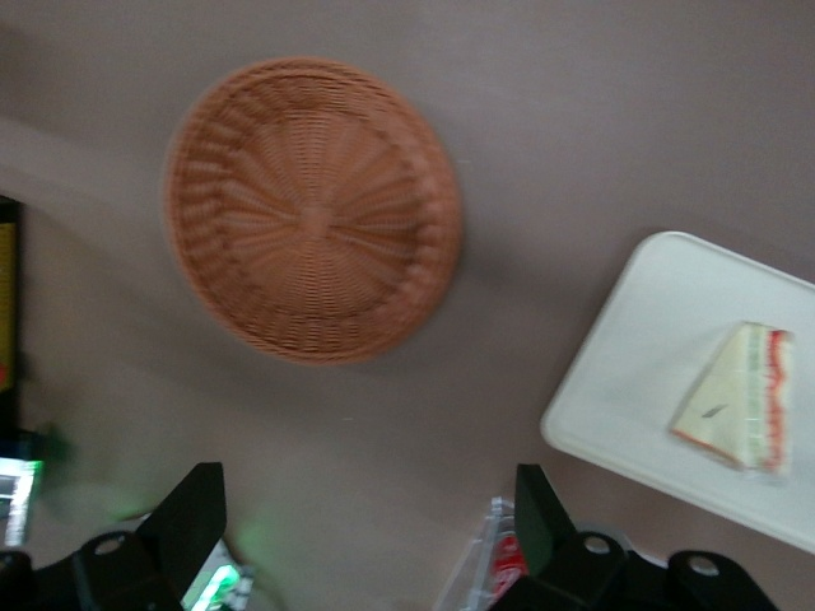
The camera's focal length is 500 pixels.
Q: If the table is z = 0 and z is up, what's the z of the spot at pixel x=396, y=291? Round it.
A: 2 cm.
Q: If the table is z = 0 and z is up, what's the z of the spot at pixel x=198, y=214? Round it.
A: 3 cm.
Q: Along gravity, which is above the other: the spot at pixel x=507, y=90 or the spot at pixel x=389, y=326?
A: The spot at pixel x=389, y=326.
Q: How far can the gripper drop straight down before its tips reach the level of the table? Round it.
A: 38 cm.
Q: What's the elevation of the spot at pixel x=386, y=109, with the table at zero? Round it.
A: 4 cm.
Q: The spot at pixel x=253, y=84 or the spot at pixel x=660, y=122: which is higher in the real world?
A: The spot at pixel x=253, y=84.
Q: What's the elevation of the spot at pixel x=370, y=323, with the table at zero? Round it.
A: 3 cm.
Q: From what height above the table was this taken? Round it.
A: 51 cm.
